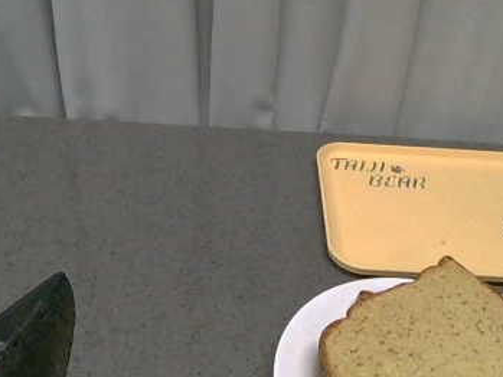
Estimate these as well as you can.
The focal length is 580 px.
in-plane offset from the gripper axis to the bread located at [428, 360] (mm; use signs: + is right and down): (+98, +207)
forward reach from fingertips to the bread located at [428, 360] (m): 0.180
